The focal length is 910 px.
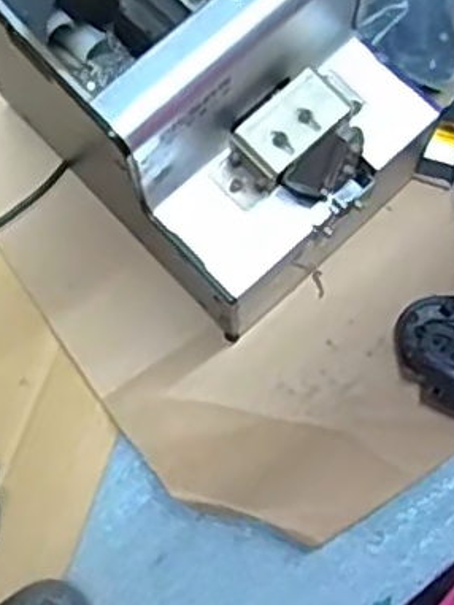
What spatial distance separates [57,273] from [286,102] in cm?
15.2

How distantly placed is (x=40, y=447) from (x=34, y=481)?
16mm

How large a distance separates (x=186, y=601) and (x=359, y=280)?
0.174 m

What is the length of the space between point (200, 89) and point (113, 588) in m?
0.229

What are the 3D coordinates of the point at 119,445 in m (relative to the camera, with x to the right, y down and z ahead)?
(-0.051, 0.068, 0.434)

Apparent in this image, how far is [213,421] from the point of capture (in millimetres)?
428

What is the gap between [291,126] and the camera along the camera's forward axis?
1.205 ft

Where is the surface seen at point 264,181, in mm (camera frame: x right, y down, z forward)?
(15, -50, 374)

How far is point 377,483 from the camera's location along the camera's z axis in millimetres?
420

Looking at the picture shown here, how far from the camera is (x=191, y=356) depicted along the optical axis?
0.442 m

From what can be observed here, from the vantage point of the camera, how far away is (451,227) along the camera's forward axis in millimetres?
458

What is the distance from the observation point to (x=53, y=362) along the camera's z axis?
44.2cm

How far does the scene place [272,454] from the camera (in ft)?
1.385

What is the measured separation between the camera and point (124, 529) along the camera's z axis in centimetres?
42.6

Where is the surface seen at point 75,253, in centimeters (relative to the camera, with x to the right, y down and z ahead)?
(-7.5, -2.5, 45.4)

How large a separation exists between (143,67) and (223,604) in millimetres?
243

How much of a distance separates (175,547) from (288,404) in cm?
8.5

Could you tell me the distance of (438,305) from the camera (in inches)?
17.26
